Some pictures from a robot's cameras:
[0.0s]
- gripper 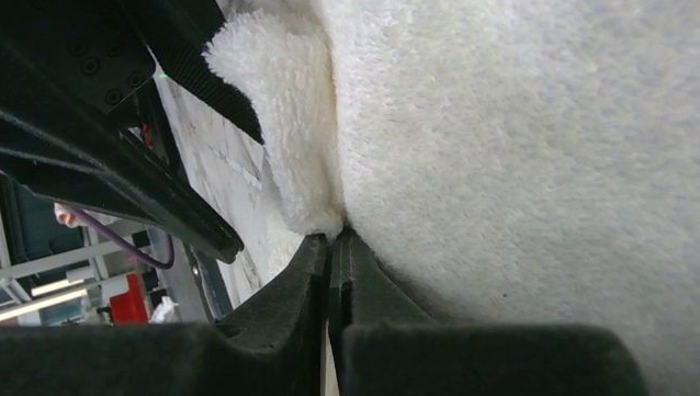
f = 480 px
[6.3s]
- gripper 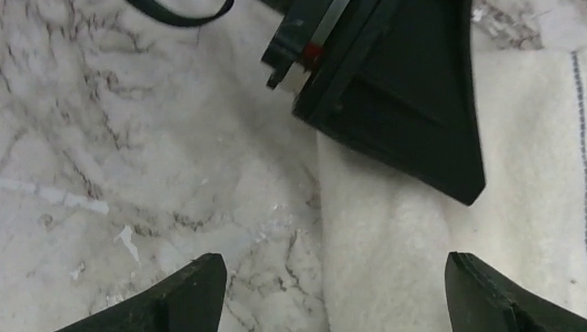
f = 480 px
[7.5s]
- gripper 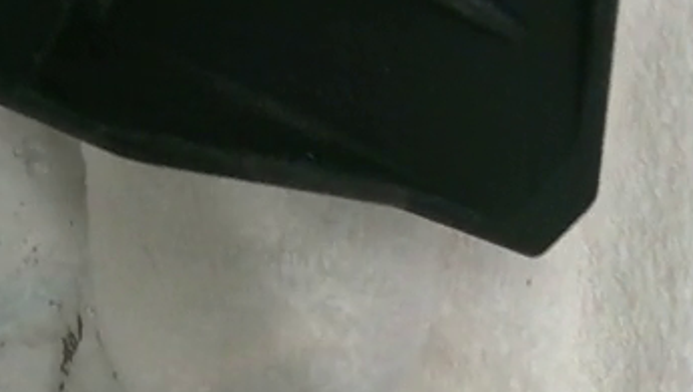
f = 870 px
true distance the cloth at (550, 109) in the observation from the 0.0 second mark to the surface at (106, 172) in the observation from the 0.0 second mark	4.0 in
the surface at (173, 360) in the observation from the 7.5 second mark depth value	4.9 in
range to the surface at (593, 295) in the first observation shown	2.7 in
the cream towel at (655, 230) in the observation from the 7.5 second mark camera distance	6.4 in
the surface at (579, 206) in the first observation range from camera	2.6 in
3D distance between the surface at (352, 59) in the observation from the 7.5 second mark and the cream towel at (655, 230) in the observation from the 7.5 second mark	3.7 in
